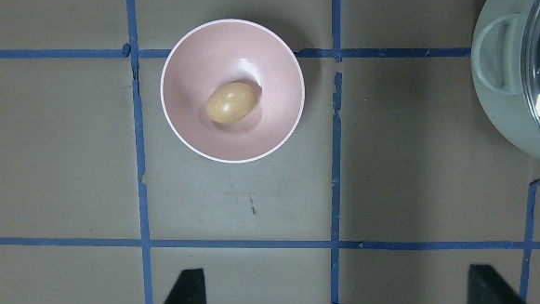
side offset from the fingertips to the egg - 88 millimeters to the left.
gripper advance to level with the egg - 320 millimeters.
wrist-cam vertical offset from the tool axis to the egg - 49 millimeters up.
